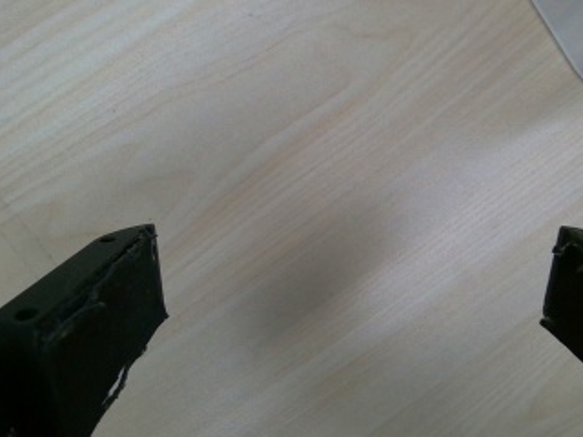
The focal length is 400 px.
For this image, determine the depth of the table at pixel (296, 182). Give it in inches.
6.3 in

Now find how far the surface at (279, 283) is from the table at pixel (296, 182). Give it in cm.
4.1 cm

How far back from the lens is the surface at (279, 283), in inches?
6.3 in

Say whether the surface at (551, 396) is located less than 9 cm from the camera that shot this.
no

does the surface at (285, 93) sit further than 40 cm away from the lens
no

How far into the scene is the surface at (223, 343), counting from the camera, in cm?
16.2 cm

